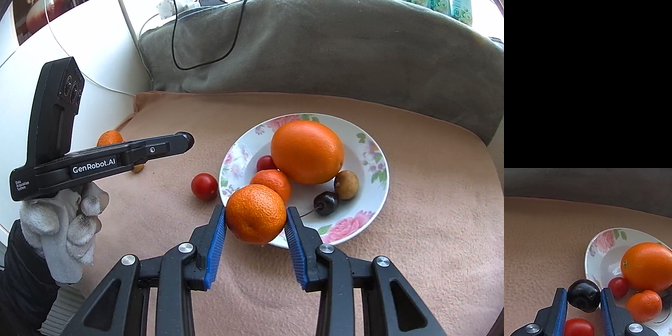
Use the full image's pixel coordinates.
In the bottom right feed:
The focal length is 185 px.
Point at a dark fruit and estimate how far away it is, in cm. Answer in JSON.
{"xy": [584, 296], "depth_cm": 11.6}
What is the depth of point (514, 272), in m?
0.20
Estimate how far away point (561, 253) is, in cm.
23.8
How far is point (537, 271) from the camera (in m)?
0.21
